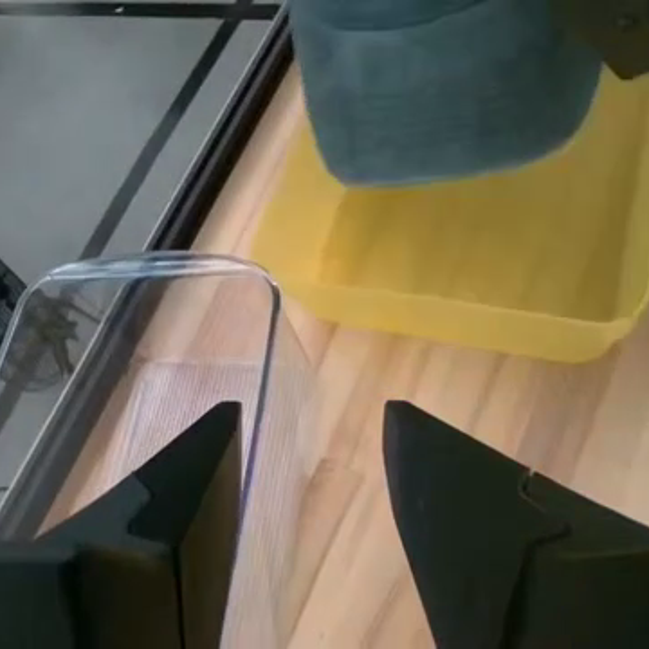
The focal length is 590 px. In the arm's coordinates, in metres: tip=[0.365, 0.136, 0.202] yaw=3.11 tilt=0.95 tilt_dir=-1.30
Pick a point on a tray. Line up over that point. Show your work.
Tray: pixel (494, 253)
Spot straight below the gripper: (450, 580)
Error right in the image: about 0.053 m
Error up in the image: about 0.170 m
Image right, in the arm's axes = (cos(yaw), sin(yaw)) = (cos(3.11), sin(3.11)) = (-1.000, 0.032)
Image up, in the arm's axes = (-sin(yaw), cos(yaw)) = (-0.032, -1.000)
Move = error right * image right + error up * image up = 0.053 * (-1.000, 0.032) + 0.170 * (-0.032, -1.000) = (-0.058, -0.168) m
New position = tip + move = (0.365, 0.136) + (-0.058, -0.168) = (0.307, -0.032) m
Distance to move = sqrt((-0.058)^2 + (-0.168)^2) = 0.178 m
Lined up to begin with (within 0.02 m)? 0.178 >= 0.02, so no
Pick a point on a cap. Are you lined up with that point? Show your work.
Cap: pixel (438, 82)
Spot straight below the gripper: (450, 580)
Error right in the image: about 0.039 m (as if seen from straight overhead; perspective puts the point's pixel left of the landing spot)
Error up in the image: about 0.187 m
Image right, in the arm's axes = (cos(yaw), sin(yaw)) = (cos(3.11), sin(3.11)) = (-1.000, 0.032)
Image up, in the arm's axes = (-sin(yaw), cos(yaw)) = (-0.032, -1.000)
Move = error right * image right + error up * image up = 0.039 * (-1.000, 0.032) + 0.187 * (-0.032, -1.000) = (-0.045, -0.186) m
New position = tip + move = (0.365, 0.136) + (-0.045, -0.186) = (0.320, -0.050) m
Distance to move = sqrt((-0.045)^2 + (-0.186)^2) = 0.191 m
Lined up (within 0.02 m)? 0.191 >= 0.02, so no
